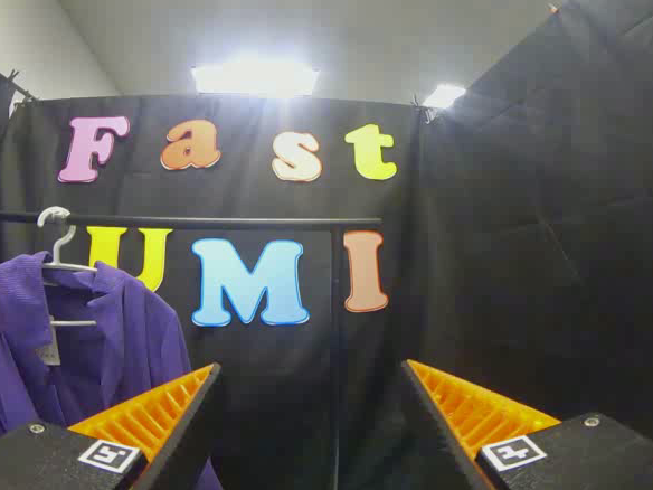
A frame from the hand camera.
<question>Is a purple shirt in the frame? Reply YES or NO.</question>
<answer>YES</answer>
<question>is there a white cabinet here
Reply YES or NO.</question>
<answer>NO</answer>
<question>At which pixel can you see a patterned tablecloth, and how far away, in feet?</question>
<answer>I can't find the patterned tablecloth in this picture.</answer>
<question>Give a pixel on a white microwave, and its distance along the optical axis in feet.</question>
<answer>I don't see a white microwave.</answer>
<question>Estimate the distance from the camera to the surface at (435, 94).</question>
<answer>The distance from the camera to the surface at (435, 94) is 10.8 feet.</answer>
